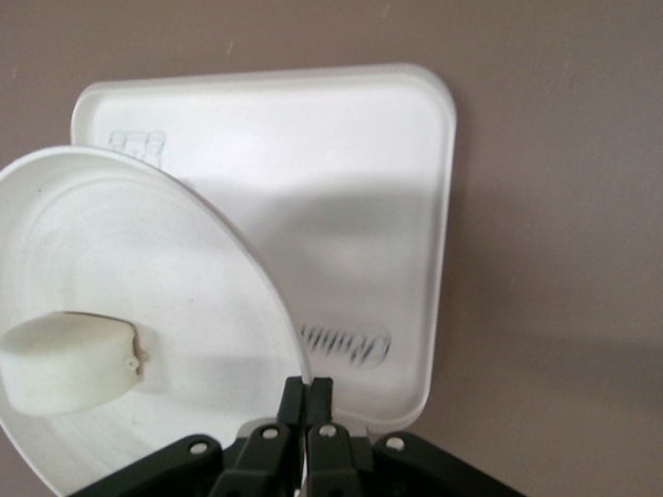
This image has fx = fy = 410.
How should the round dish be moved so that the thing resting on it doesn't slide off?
Grip its rim firmly and keep it level while moving it slowly.

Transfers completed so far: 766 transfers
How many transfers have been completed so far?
So far, 766 transfers have been completed.

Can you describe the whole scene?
A plain brown surface holds a white rectangular tray with rounded corners, a faint drawing and some dark lettering. A round white dish overlaps it on the left and carries a pale, cream-coloured object. Black gripper fingers reach in from the bottom, meeting the dish's rim.

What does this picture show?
A black gripper is at the rim of a round white dish holding a pale object, with a white rounded rectangular tray beside it on a brown surface.

How far is the spot at 488,344 away from the pinched plate at 155,302? Reply in plain English.
Just about 0.186 m.

